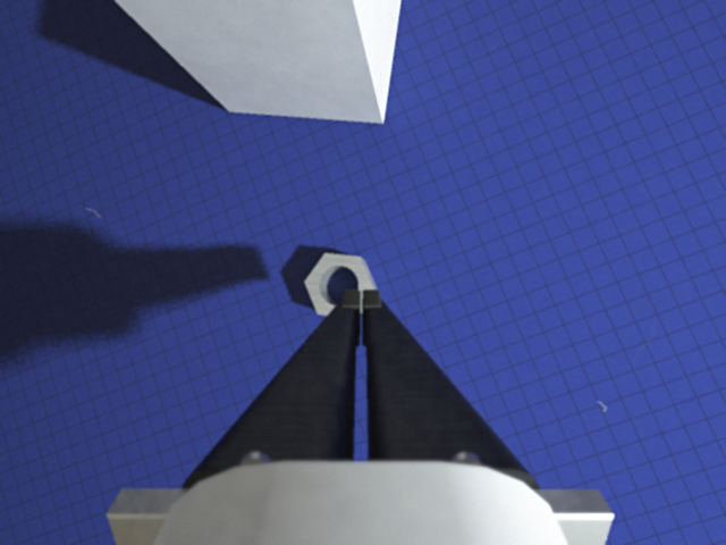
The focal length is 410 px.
What's the spacing between the jaw tips and the nut at (x=327, y=270)? Give it in inches. Roughly is fine.
2 in
Relative to the gripper's current aim, how far over and up or down is point (x=146, y=369)? Give it in inches. Roughly is fine.
5 in to the left, 3 in down
teleop check: sideways distance from claw to point (x=217, y=269)? Give it in inches. Roughly is fine.
3 in to the left
How far to the side of the end effector does point (x=589, y=271) lie? Give it in inches. Roughly is fine.
5 in to the right
Advance the TCP 1 in along its approach direction: would it remain short of point (x=146, y=369)? Write 1 for yes and 0 for no.
1
